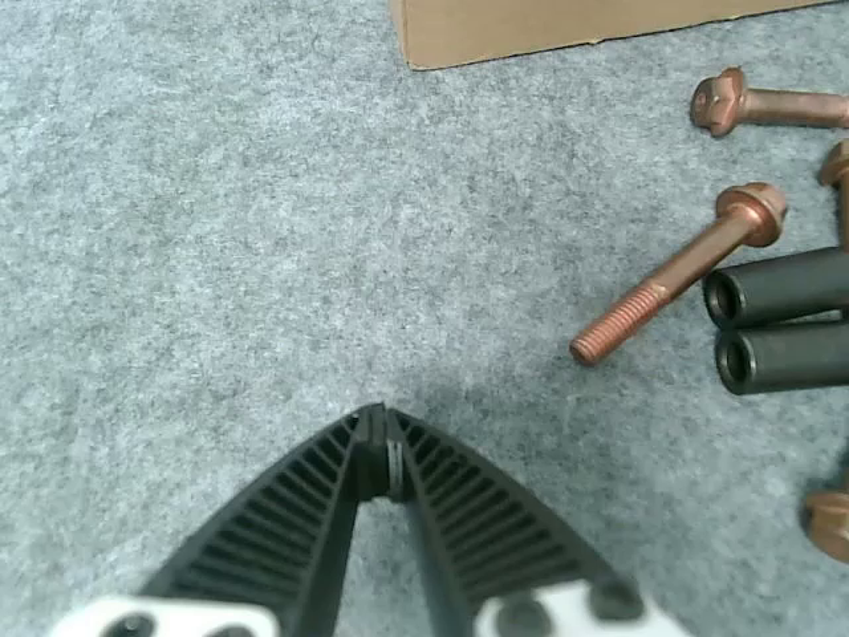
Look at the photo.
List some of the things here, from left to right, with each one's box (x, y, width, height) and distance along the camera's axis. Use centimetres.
copper flange bolt: [569, 182, 218, 183]; 17.0 cm
copper flange bolt: [691, 68, 158, 69]; 18.5 cm
black metal tube: [703, 248, 146, 81]; 15.9 cm
black metal tube: [715, 321, 134, 73]; 15.3 cm
copper flange bolt: [805, 475, 44, 88]; 14.3 cm
copper flange bolt: [818, 139, 31, 112]; 18.2 cm

